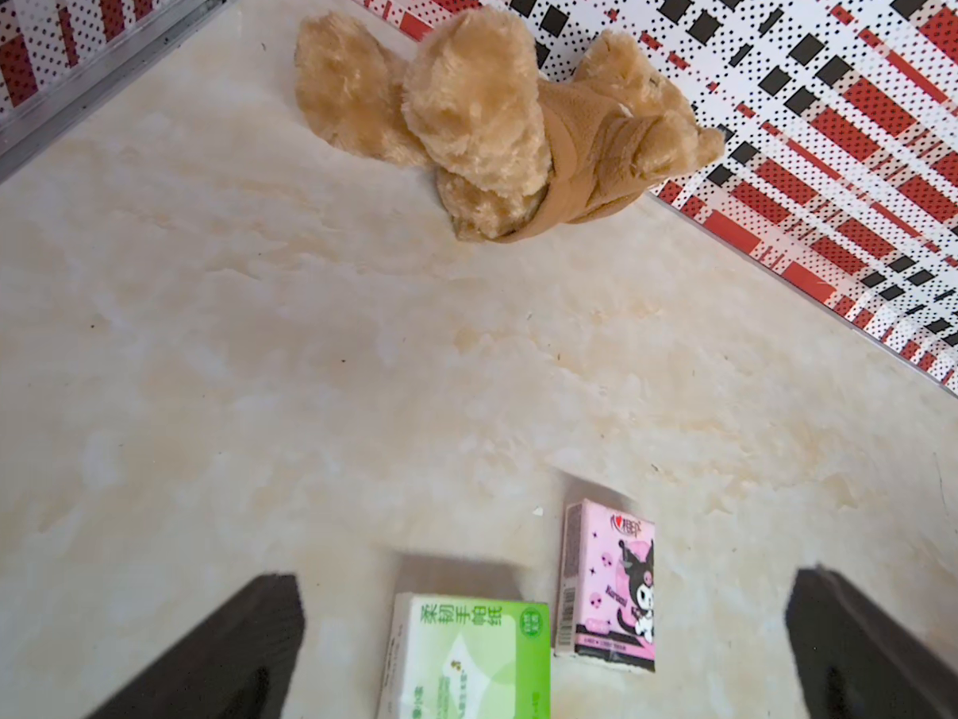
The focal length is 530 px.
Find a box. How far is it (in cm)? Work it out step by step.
Position in the image: (468, 648)
Opposite edges: (385, 670), (549, 672)
Span in pixels = √((549 - 385)² + (672 - 670)²) = 164 px
True span ≈ 7.7 cm
Distance from the camera = focal length × true span / span in pixels = 530 × 7.7 / 164 = 24.9 cm
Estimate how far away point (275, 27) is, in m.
0.403
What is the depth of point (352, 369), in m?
0.309
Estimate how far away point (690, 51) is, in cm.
47.2
